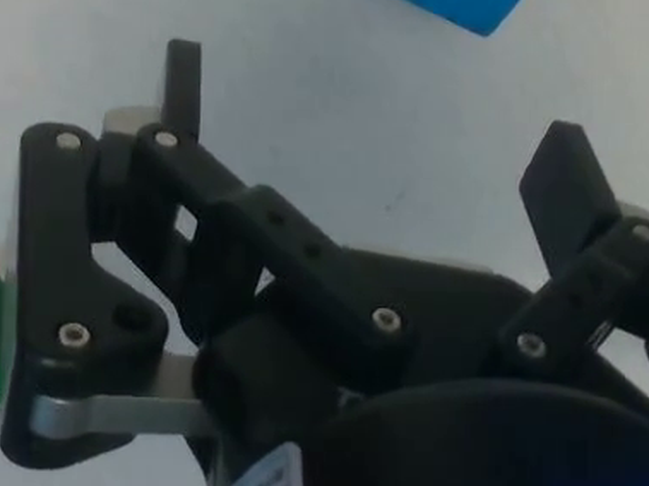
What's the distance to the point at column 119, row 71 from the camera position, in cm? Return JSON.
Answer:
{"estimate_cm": 39.7}
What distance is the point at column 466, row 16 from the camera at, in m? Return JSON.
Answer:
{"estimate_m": 0.338}
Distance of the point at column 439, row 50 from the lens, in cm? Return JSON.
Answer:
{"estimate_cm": 40.8}
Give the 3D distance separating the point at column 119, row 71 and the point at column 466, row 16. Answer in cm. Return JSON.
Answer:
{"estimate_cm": 13.8}
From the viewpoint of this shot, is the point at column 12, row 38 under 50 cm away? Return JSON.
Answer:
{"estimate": true}
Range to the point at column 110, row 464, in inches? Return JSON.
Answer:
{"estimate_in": 23.0}
